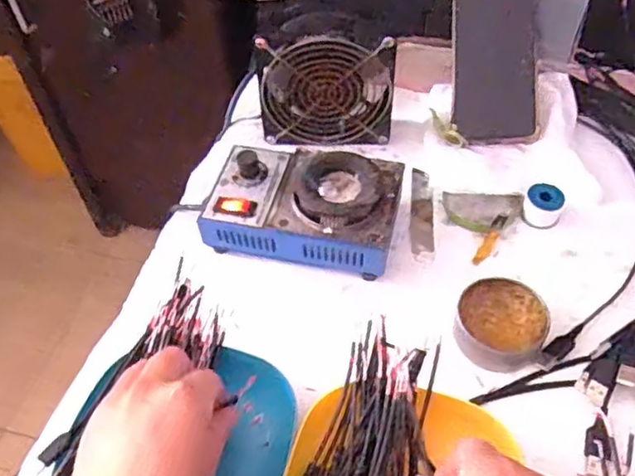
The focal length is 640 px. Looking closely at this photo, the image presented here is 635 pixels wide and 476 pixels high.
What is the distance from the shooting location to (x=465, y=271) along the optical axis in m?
0.511

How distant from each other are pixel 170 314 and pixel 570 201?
34.2 centimetres

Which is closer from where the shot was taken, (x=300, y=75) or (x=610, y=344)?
(x=610, y=344)

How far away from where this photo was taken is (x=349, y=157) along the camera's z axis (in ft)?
1.677

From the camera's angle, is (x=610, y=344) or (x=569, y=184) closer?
(x=610, y=344)

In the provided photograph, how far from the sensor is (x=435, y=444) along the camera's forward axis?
391mm

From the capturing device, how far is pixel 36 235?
1170 mm

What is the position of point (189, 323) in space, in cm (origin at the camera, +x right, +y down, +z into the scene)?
(-8.8, 5.8, 44.1)

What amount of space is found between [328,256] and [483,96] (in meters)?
0.238

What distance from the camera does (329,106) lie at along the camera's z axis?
575 mm

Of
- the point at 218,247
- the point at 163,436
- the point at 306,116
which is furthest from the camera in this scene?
the point at 306,116

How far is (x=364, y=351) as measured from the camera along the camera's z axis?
41.9cm

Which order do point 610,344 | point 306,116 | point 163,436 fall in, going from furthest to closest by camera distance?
point 306,116, point 610,344, point 163,436

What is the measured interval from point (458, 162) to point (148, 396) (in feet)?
1.149

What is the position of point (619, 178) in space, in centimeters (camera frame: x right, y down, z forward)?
(26.0, -5.1, 55.3)

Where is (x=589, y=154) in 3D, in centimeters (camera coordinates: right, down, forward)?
(24.1, -7.4, 57.0)

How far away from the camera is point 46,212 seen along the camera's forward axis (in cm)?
117.8

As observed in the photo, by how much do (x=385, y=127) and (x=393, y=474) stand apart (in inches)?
12.80

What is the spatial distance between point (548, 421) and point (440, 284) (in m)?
0.128

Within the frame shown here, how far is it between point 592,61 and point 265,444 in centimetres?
50.5

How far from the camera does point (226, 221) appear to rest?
506 mm

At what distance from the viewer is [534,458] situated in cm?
41.1

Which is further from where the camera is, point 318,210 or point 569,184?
point 569,184
